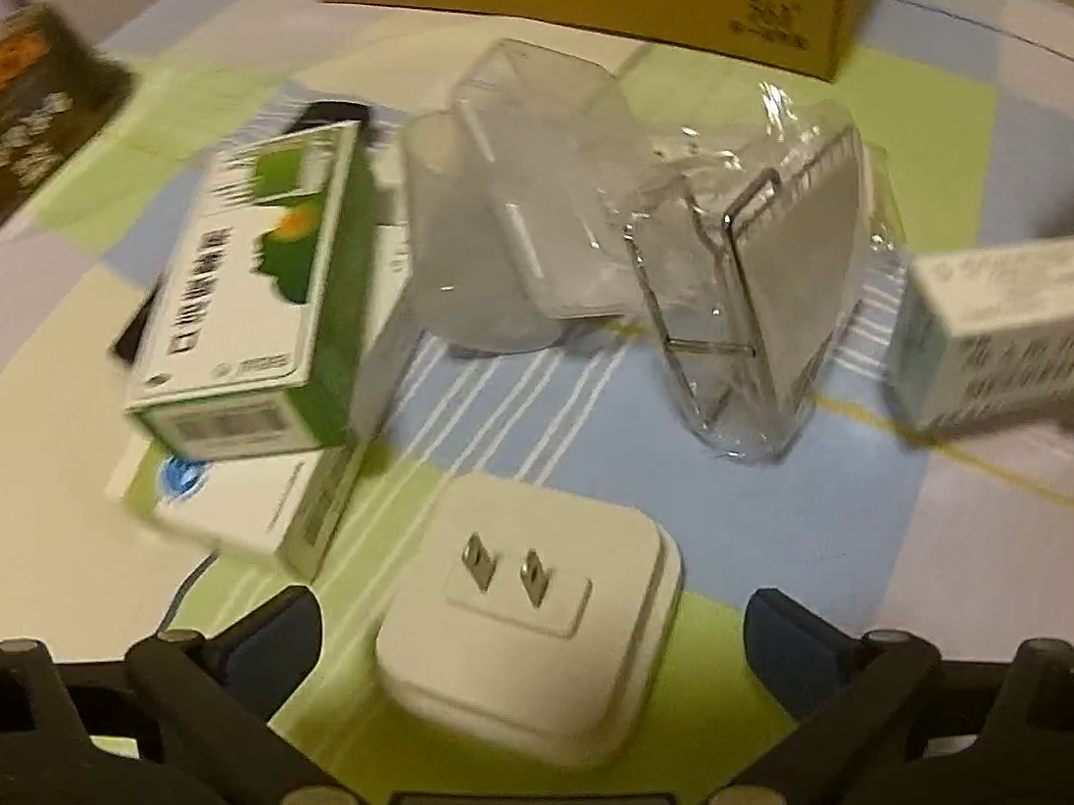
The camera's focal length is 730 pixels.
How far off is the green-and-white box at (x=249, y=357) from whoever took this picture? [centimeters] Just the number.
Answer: 17.4
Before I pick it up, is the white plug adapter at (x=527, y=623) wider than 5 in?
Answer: nope
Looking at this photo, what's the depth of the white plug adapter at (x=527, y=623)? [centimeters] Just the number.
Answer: 15.1
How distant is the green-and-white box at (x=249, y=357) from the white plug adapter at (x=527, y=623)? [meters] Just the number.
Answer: 0.095
